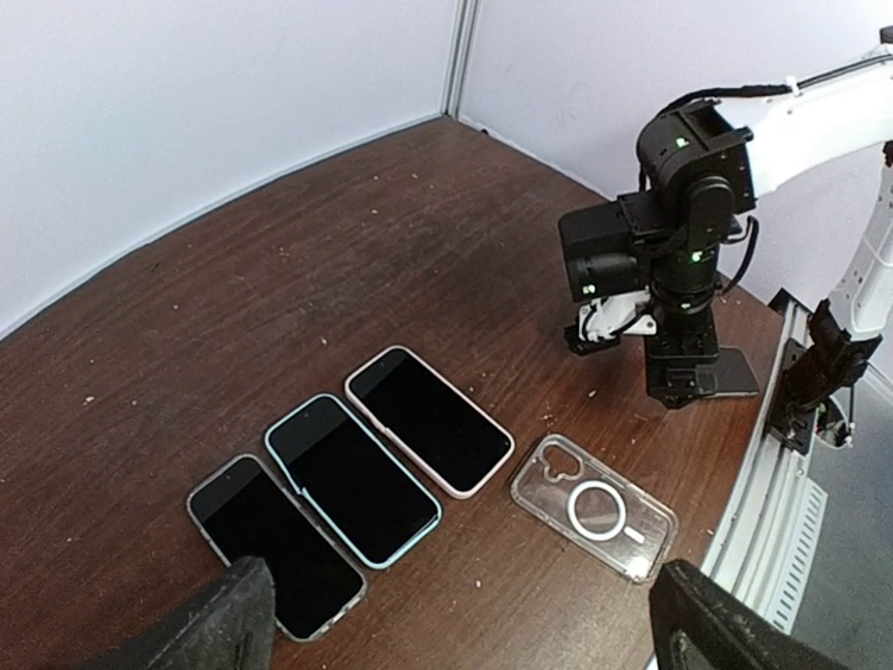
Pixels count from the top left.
The distance of the case located at <600, 510> from the phone located at <408, 401> is about 19.6cm.
Judging from the image, the phone located at <408, 401> is about 15.4cm long.
The depth at the case located at <600, 510> is 38.4cm.
The phone located at <408, 401> lies at roughly 41.4cm from the camera.
